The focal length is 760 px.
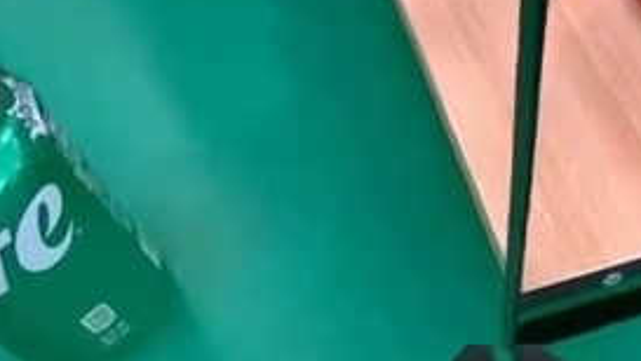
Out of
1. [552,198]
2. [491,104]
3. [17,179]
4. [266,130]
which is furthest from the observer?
[266,130]

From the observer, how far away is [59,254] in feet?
0.83

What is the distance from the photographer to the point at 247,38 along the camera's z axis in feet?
1.31

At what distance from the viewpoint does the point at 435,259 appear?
0.31 metres

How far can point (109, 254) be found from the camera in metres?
0.27

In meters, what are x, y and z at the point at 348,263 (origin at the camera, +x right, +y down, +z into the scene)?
(0.012, 0.034, 0.315)

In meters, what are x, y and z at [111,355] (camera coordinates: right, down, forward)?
(-0.078, 0.067, 0.300)

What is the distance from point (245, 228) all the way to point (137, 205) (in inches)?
2.02

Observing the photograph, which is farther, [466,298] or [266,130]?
[266,130]

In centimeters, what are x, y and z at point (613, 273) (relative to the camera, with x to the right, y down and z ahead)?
(10.0, 3.1, 24.8)

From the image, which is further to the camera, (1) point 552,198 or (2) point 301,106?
(2) point 301,106

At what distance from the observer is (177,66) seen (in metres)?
0.40

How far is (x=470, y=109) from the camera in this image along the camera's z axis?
29.4cm

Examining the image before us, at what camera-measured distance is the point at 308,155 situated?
1.150ft

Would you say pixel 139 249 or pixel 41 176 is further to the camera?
pixel 139 249

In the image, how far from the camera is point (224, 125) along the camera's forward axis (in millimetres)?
370

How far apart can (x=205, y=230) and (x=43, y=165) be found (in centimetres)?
10.6

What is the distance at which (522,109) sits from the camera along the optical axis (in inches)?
6.73

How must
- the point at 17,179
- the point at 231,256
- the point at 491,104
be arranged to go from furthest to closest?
the point at 231,256 → the point at 491,104 → the point at 17,179

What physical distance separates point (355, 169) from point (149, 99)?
11.1 centimetres

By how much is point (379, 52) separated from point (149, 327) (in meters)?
0.17

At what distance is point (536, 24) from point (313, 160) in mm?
206

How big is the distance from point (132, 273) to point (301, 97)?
12.4cm
